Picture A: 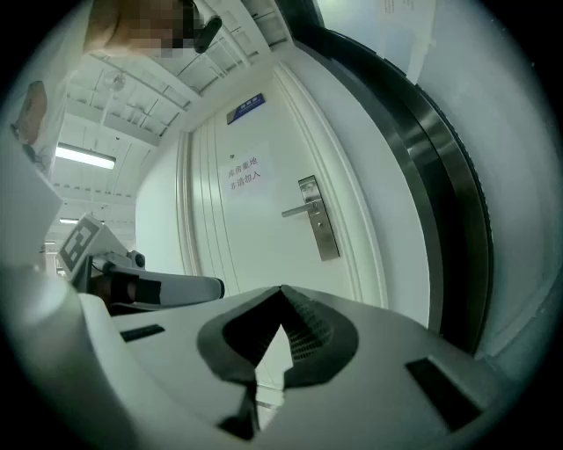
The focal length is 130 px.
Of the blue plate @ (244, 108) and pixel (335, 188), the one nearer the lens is pixel (335, 188).
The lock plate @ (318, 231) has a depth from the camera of 48cm.
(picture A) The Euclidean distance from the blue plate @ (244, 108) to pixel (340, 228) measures 95cm.
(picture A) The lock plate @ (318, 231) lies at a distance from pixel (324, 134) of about 39cm.
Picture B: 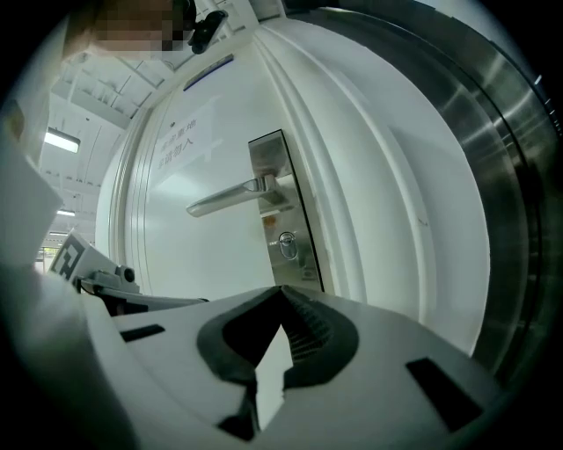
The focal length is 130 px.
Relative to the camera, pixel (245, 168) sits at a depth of 23cm.
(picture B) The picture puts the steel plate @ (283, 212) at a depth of 19cm.
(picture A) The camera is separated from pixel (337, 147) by 43cm.
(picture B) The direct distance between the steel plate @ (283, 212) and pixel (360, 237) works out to 11cm.
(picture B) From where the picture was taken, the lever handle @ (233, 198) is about 15cm away.
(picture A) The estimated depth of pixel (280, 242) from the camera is 55cm.
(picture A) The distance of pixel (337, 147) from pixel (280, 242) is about 44cm.
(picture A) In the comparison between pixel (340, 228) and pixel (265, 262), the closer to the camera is pixel (340, 228).
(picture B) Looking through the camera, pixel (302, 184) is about 20cm away.
